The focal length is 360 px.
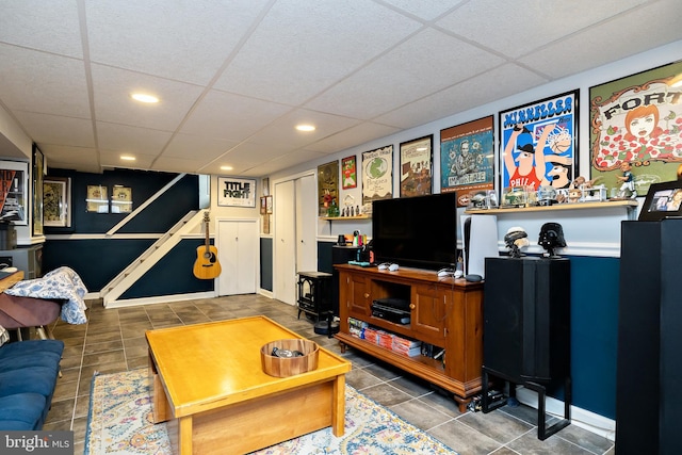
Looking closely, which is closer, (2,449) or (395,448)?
(2,449)

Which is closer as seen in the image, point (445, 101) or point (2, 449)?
point (2, 449)

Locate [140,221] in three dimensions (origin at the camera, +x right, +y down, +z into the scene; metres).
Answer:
(-3.84, -0.12, 6.93)

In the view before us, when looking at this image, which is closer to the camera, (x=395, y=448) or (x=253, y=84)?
(x=395, y=448)

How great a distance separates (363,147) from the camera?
4.25 metres

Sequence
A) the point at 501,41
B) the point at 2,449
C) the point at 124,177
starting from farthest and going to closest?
the point at 124,177
the point at 501,41
the point at 2,449

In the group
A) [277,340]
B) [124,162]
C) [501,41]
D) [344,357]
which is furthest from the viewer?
[124,162]

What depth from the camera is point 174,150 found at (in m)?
4.64

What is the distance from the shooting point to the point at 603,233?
224 centimetres

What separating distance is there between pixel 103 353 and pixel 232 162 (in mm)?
3004

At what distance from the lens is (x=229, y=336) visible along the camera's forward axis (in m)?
2.67

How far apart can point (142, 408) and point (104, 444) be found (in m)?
0.42

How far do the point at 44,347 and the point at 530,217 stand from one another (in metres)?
3.42

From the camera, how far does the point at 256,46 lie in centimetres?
198

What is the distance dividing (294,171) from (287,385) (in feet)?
14.1

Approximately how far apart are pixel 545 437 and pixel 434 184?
6.82 feet

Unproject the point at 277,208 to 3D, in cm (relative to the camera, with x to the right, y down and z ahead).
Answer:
(-111, -34, 636)

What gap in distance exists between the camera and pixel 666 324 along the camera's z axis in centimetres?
153

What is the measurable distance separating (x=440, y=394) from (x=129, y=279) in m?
5.37

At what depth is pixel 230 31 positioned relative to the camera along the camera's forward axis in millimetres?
1828

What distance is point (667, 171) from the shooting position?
200 cm

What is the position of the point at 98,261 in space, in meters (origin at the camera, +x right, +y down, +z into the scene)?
(-4.35, 0.61, 6.49)

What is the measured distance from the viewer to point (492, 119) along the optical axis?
288 centimetres
